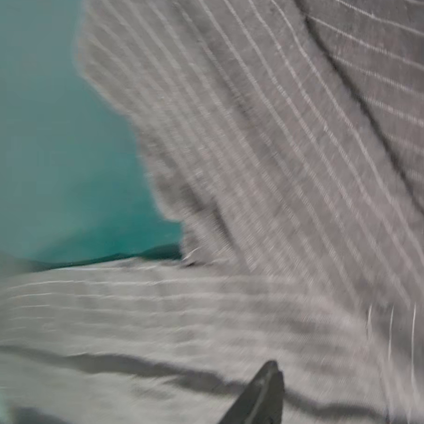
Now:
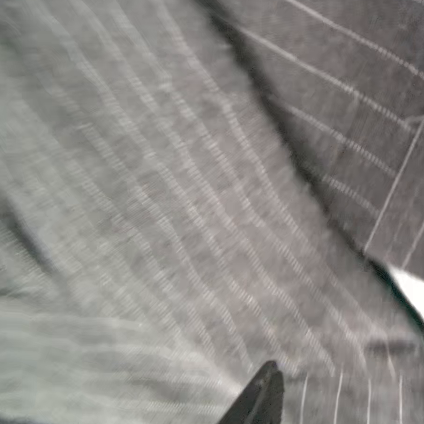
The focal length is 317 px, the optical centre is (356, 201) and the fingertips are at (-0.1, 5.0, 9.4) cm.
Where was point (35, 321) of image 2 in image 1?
[218, 282]
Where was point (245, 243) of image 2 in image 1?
[358, 217]
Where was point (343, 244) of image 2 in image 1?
[417, 211]
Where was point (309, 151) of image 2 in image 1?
[399, 156]
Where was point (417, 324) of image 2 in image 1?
out of view
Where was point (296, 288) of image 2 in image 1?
[387, 244]
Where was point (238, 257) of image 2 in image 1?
[353, 226]
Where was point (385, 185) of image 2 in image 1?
out of view
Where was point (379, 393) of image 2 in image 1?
out of view
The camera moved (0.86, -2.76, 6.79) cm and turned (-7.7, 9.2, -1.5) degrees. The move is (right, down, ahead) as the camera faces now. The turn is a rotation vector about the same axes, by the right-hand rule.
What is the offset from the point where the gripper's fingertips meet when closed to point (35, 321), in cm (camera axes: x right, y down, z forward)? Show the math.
Match in image 1: (218, 282)
Lens distortion: small
With the camera's turn undone = (218, 282) rotated by (7.7, -9.2, 1.5) degrees = (155, 238)
Parallax in x = 155 - 35 = 120 px
Pixels from centre = 155 - 356 = -201 px
Depth = (focal length · move right - pixels from centre · move ahead) / parallax = (317 · 0.86 - (-201) · 6.79) / 120 = (272.62 - (-1364.79)) / 120 = 1637.41 / 120 = 13.6 cm
Right of the camera ≈ -13.9 cm
Down from the camera ≈ 4.9 cm
From the fingertips = (right, down, depth) - fingertips = (-13.9, 4.9, 13.6) - (-0.1, 5.0, 9.4) = (-13.8, -0.1, 4.2) cm
If I closed now, would that point be between the fingertips? no
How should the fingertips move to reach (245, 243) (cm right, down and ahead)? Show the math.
Match in image 1: (358, 217)
Lens distortion: small
With the camera's turn undone = (358, 217) rotated by (7.7, -9.2, 1.5) degrees = (307, 174)
Parallax in y = 174 - 243 = -69 px
Pixels from centre = 174 - 201 = -27 px
Depth = (focal length · move down - pixels from centre · move ahead) / parallax = (317 · (-2.76) - (-27) · 6.79) / (-69) = (-874.92 - (-183.33)) / (-69) = -691.59 / (-69) = 10.0 cm
Right of the camera = (x - centre x) · depth / focal length = (245 - 356) · 10.0 / 317 = -3.5 cm
Down from the camera = (y - centre y) · depth / focal length = (243 - 201) · 10.0 / 317 = 1.3 cm
From the fingertips = (right, down, depth) - fingertips = (-3.5, 1.3, 10.0) - (-0.1, 5.0, 9.4) = (-3.4, -3.7, 0.6) cm
If I closed now, would that point be between the fingertips? no
